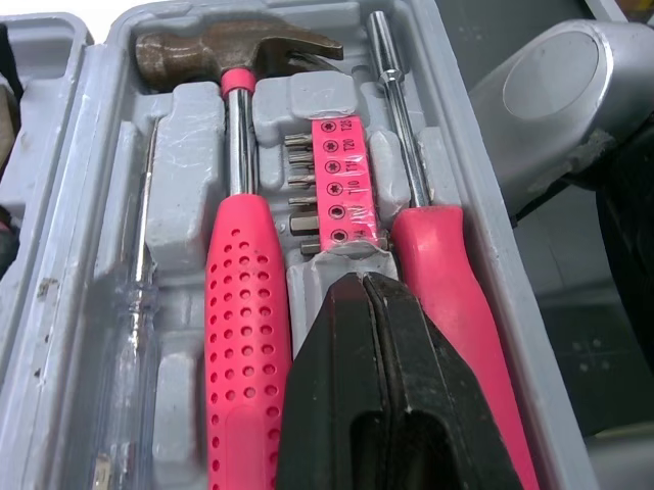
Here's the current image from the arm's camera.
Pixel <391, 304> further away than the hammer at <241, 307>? No.
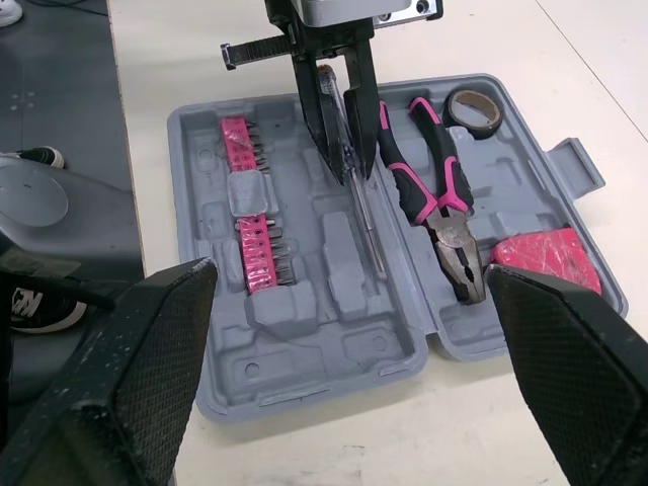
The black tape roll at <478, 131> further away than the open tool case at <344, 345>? Yes.
